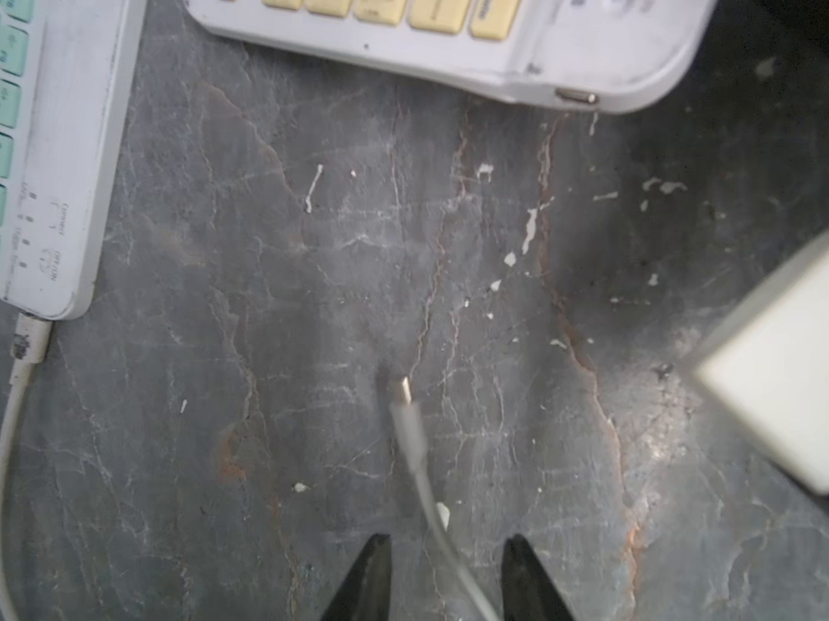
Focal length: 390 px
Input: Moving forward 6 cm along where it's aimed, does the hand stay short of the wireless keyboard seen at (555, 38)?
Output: no
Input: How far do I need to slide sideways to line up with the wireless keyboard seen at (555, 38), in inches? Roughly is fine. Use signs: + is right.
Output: +1
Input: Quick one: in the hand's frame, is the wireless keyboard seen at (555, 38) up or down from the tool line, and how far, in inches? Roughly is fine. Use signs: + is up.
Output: +4
